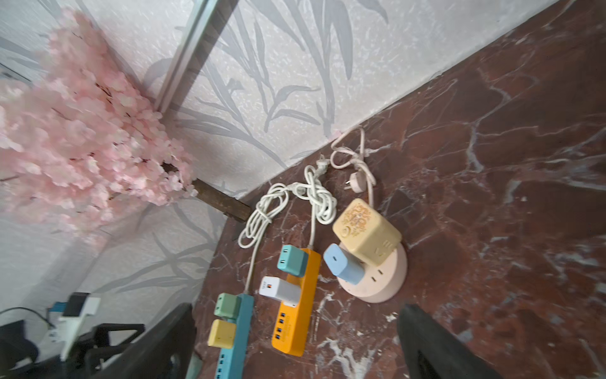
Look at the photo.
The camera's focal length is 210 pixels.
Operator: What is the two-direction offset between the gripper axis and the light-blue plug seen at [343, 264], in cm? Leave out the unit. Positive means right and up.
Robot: (6.0, -11.7)
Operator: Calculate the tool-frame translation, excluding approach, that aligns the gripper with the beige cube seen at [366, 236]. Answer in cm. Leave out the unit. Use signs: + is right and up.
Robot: (8.3, -7.2)
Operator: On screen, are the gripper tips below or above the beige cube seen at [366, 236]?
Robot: below
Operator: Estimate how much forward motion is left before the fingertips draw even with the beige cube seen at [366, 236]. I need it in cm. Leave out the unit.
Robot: 14.4
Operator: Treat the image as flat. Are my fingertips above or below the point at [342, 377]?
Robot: above
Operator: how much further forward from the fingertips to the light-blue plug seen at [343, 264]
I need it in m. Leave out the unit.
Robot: 0.148
